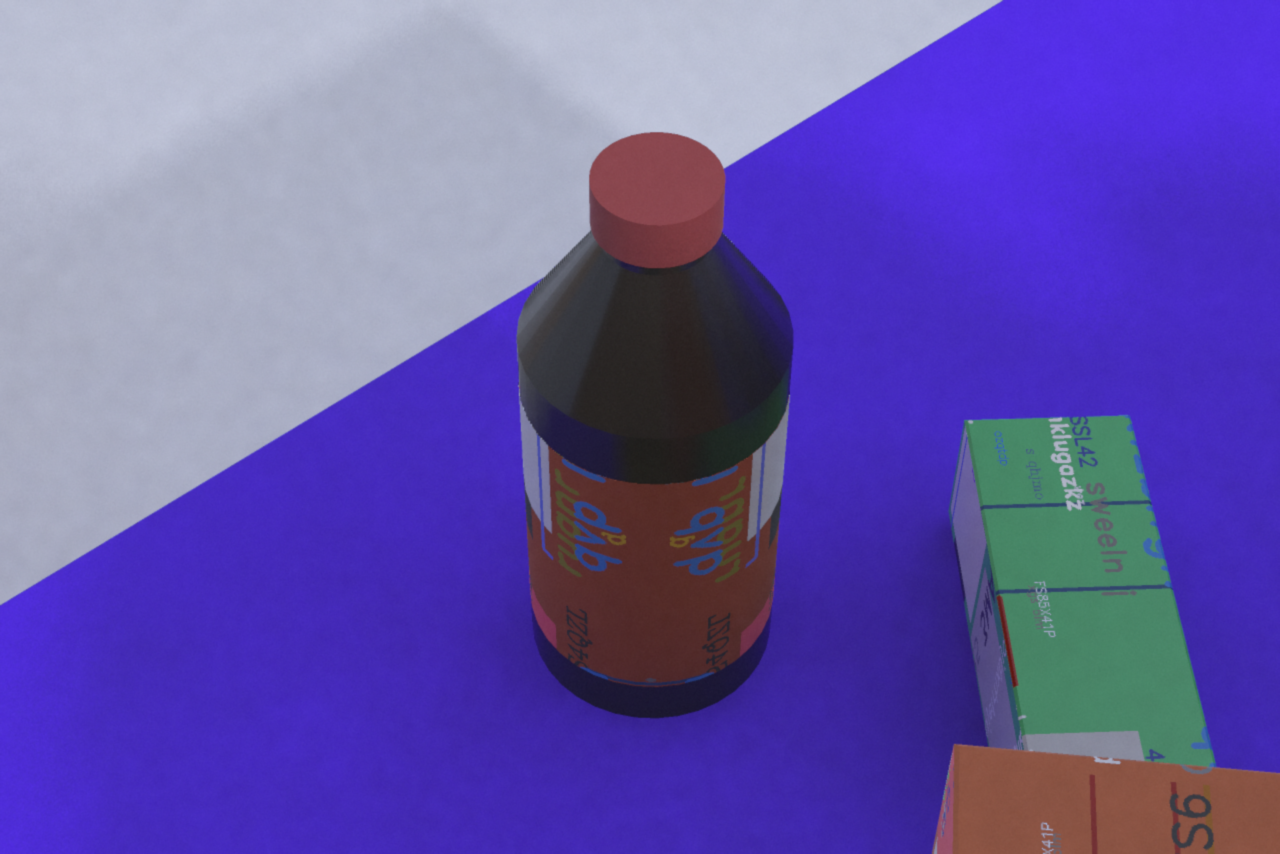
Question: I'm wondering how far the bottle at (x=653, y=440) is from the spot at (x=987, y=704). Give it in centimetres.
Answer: 13.6

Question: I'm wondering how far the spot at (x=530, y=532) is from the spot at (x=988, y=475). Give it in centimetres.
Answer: 12.3

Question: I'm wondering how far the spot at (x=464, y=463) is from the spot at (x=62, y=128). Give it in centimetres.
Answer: 125.6

